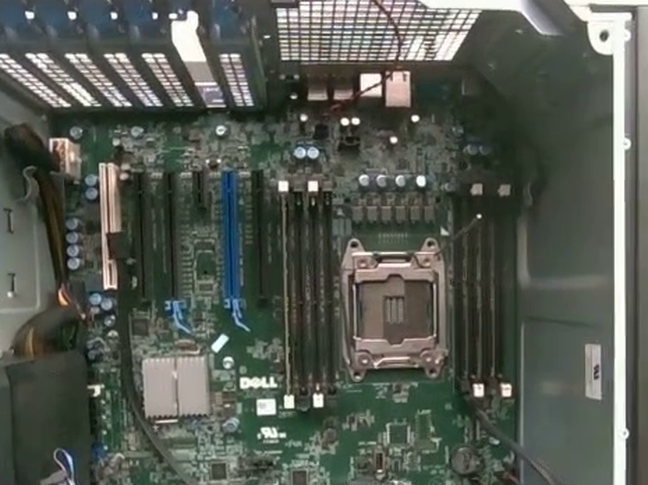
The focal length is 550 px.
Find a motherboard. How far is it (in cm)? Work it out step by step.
Location: (322, 279)
Endpoints: (91, 322), (514, 286)
Size in pixels = sqrt((514 - 91)**2 + (322 - 286)**2) = 425 px
Actual size ~ 30.5 cm
Distance from the camera = focal length * actual size / size in pixels = 550 * 30.5 / 425 = 39.5 cm
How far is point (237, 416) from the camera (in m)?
0.39
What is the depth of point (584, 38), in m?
0.26
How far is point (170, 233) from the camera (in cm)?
38.1
